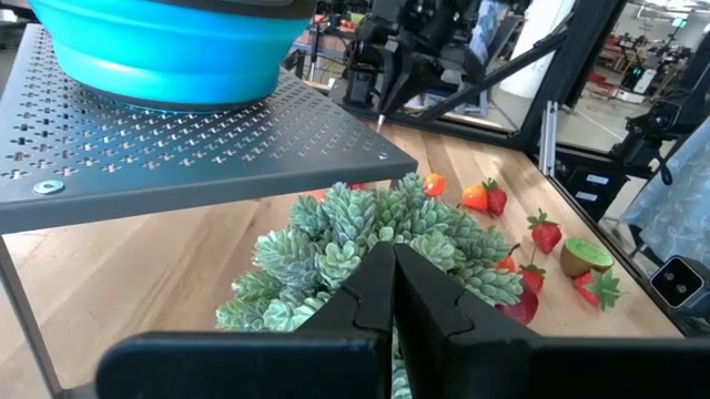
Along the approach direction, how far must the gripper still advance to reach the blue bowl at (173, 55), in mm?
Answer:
Still 123 millimeters.
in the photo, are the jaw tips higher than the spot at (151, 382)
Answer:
Yes.
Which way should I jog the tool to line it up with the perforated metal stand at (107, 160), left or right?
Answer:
Pretty sure it's left.
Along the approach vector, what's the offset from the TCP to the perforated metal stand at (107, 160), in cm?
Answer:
It's 8 centimeters.
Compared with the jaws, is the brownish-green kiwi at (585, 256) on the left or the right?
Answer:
Looks like right.
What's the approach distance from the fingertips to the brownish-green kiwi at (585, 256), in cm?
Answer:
About 27 centimeters.
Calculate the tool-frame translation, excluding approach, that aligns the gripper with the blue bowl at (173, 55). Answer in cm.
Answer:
You'd move 12 centimeters left and 7 centimeters up.
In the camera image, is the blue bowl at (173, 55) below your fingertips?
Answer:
No.
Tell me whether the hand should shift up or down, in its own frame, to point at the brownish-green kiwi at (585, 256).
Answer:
You'd move down.
